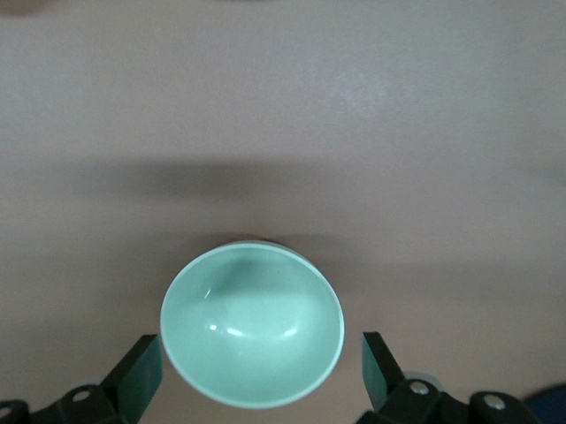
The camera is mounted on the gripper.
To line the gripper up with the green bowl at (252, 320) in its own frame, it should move 0.017 m left and 0.050 m down.
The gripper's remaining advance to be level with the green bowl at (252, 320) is 0.133 m.
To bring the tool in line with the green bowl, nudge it left.
